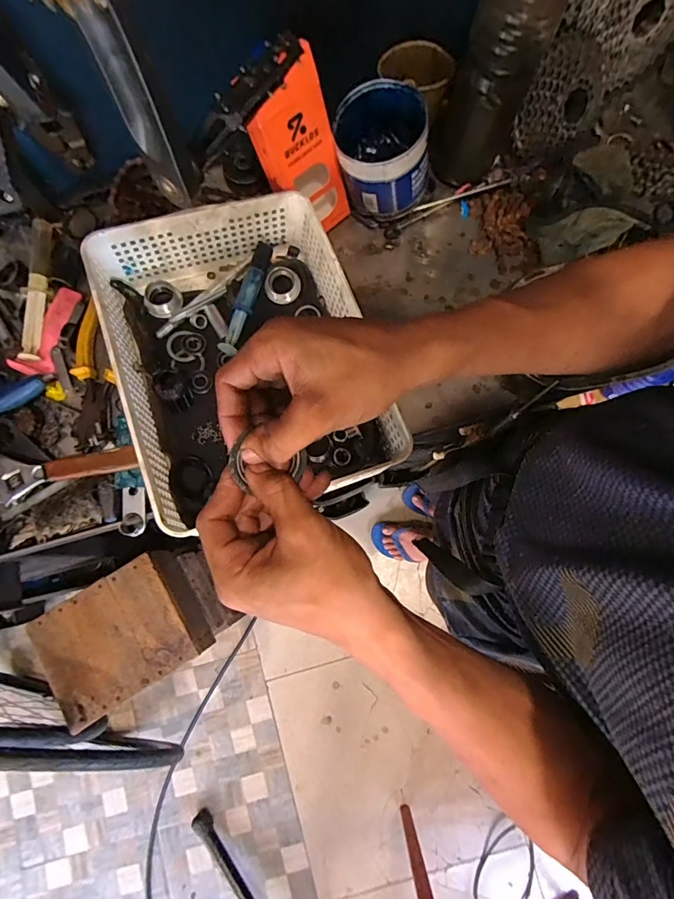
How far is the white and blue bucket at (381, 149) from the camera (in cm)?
50.2
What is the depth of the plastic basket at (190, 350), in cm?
47.1
